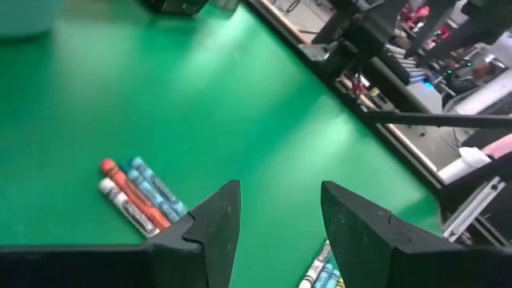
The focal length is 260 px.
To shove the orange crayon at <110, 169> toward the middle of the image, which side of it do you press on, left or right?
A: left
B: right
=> A: left
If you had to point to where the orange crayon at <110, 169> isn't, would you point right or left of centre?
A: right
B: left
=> A: right
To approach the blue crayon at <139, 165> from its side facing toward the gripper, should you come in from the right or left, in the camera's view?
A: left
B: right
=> B: right
